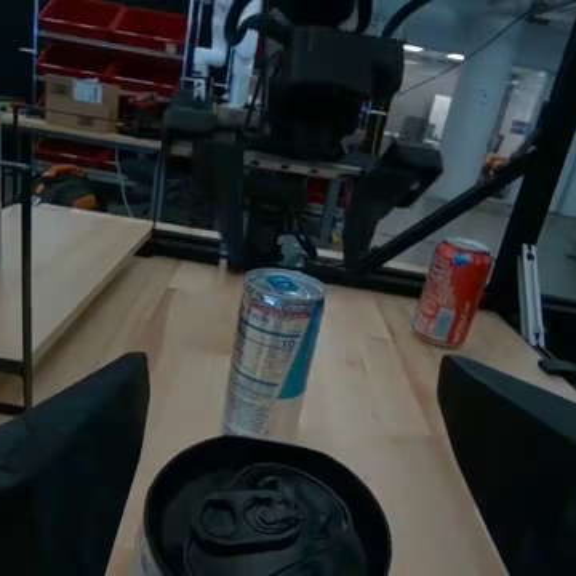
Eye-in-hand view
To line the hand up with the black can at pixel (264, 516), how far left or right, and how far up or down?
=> For a straight-on approach to the black can at pixel (264, 516), shift the end effector 9 mm left and 30 mm down.
